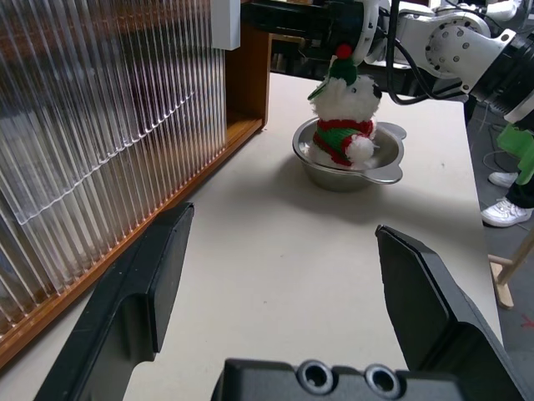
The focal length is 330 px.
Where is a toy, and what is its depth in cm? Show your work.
Pixel: (345, 102)
Endpoints: (311, 103), (375, 110)
Apparent size = √((375 − 311)² + (110 − 103)²) = 64 px
Physical size ≈ 6.4 cm
Depth = focal length × physical size ÷ apparent size = 330 × 6.4 ÷ 64 = 33.0 cm
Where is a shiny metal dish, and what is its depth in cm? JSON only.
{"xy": [340, 180], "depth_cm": 32.5}
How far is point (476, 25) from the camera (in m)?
0.274
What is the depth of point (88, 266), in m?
0.222
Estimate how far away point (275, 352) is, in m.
0.202
